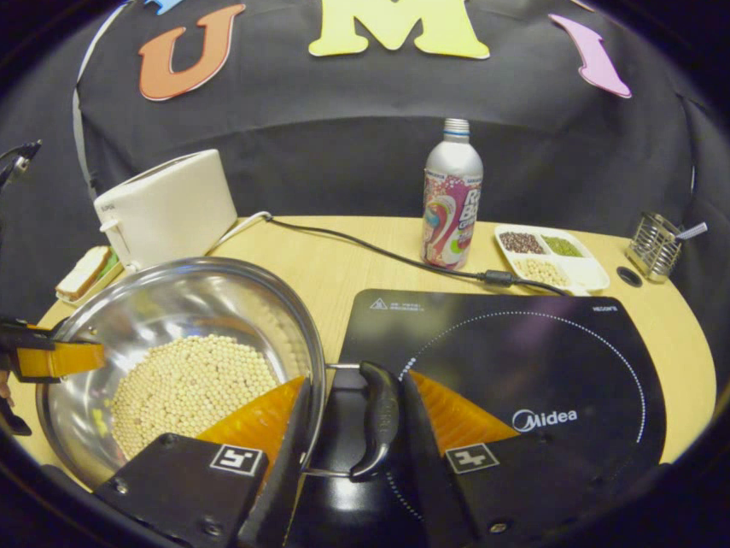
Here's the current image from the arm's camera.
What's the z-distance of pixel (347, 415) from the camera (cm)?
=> It's roughly 14.0cm from the lens.
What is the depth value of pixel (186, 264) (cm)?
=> The depth is 22.5cm.
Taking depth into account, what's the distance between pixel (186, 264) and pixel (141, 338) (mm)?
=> That's roughly 104mm.
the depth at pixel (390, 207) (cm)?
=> The depth is 58.5cm.
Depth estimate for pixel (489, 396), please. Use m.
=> It's 0.141m away.
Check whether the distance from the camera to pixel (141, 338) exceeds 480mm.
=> no
